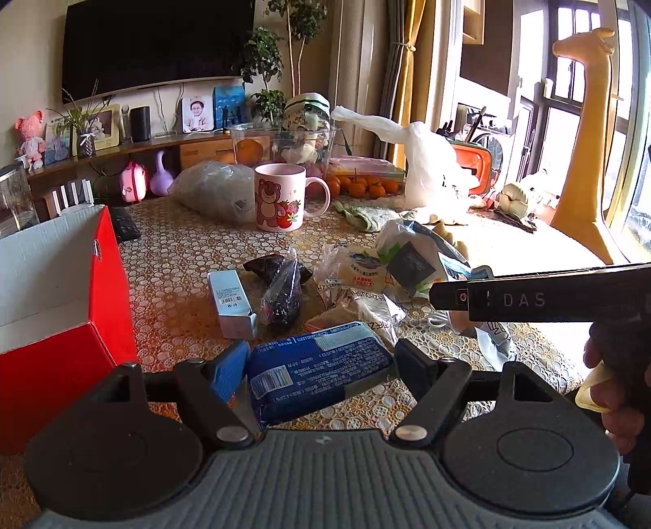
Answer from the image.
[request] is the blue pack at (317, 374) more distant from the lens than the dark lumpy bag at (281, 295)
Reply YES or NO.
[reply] NO
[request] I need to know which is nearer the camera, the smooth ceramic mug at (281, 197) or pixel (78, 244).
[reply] pixel (78, 244)
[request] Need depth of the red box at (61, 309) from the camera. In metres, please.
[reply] 0.27
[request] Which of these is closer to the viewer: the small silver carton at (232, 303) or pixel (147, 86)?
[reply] small silver carton at (232, 303)
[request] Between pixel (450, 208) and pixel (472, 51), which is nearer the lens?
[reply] pixel (450, 208)
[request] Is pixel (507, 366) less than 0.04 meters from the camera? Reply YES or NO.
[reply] NO
